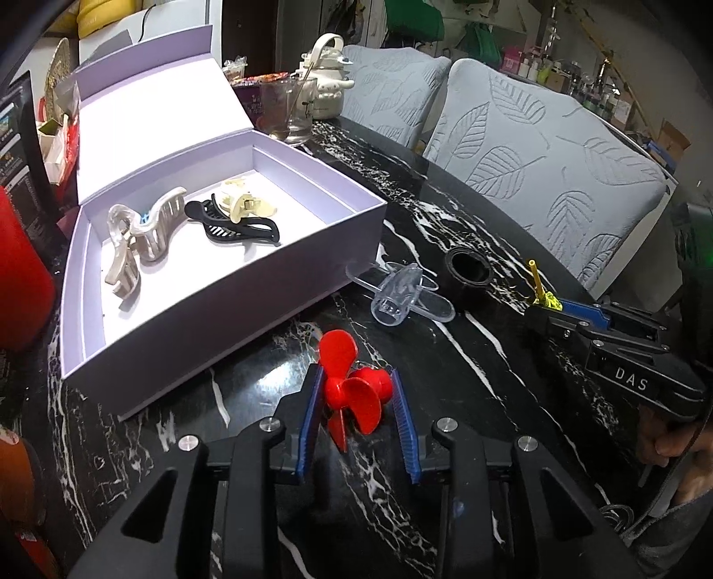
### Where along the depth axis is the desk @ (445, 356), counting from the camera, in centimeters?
17.0 centimeters or so.

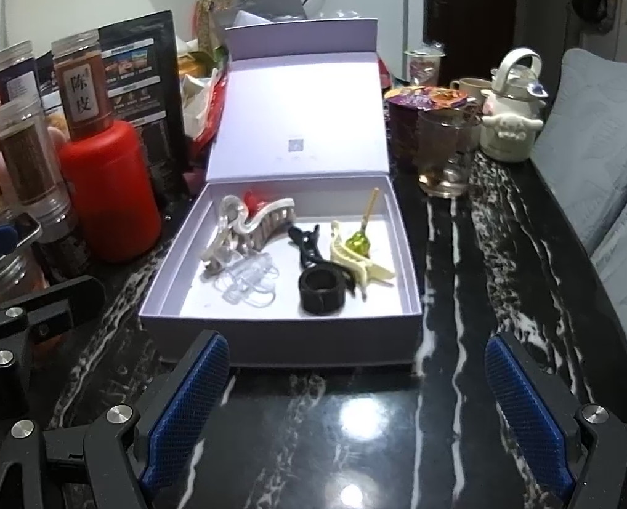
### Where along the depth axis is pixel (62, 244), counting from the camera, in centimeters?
35.1 centimeters or so.

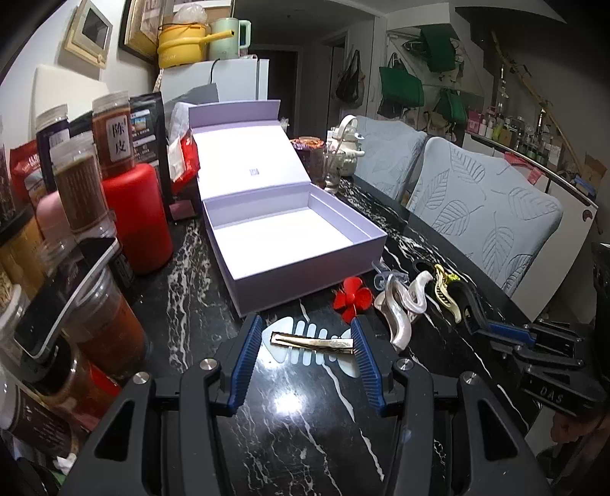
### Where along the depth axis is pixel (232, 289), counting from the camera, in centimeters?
25.0 centimeters or so.

